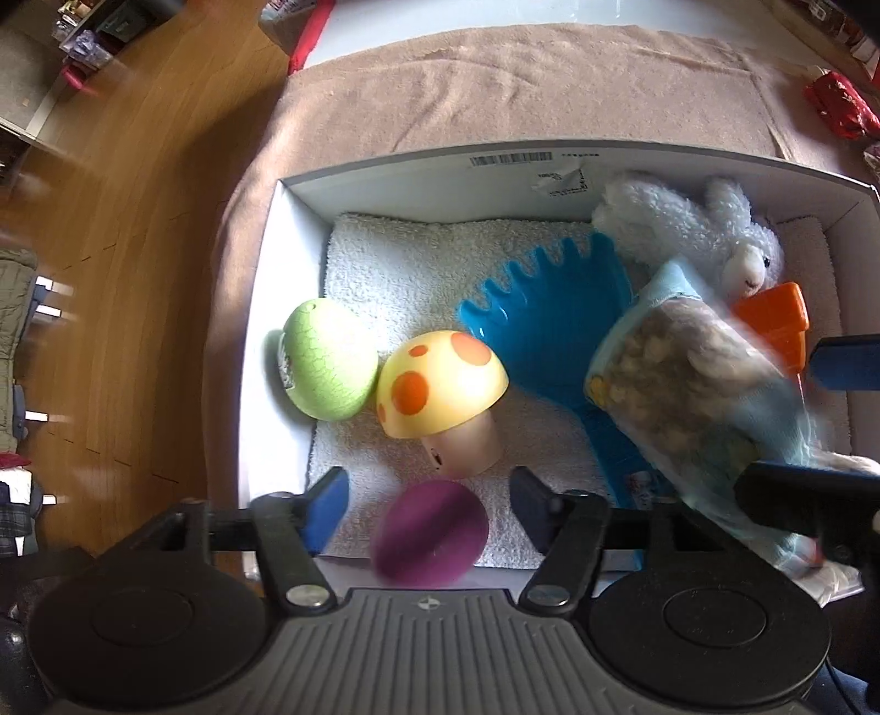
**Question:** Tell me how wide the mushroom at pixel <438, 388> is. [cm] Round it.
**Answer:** 5

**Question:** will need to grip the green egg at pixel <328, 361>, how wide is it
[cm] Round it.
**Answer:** 5

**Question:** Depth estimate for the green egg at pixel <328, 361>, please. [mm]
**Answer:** 172

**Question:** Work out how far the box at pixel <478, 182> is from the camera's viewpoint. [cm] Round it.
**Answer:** 19

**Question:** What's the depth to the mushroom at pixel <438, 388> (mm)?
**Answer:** 173

